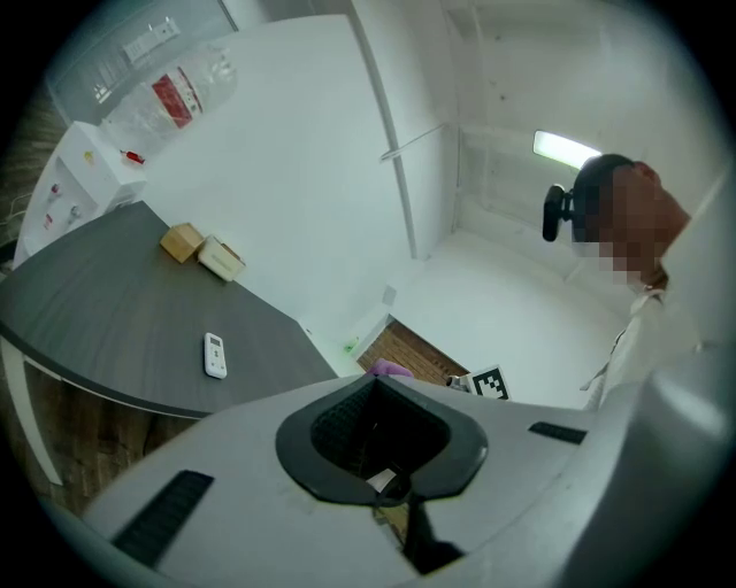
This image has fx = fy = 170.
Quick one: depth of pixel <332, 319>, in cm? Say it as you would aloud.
one hundred sixty-one centimetres
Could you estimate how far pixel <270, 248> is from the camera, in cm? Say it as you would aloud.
ninety-one centimetres
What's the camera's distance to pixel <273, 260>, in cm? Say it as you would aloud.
ninety-five centimetres
